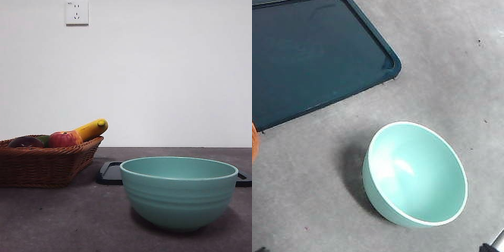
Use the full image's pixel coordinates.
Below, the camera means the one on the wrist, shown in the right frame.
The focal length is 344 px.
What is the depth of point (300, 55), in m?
0.42
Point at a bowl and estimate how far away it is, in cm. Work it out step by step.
Location: (416, 174)
Edges: (362, 174), (465, 174)
Apparent size = 465 - 362 = 103 px
Real size ≈ 11.7 cm
Depth = focal length * real size / apparent size = 344 * 11.7 / 103 = 39.1 cm
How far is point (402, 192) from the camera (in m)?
0.41
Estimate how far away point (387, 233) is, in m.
0.37
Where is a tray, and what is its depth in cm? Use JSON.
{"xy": [280, 54], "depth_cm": 41.1}
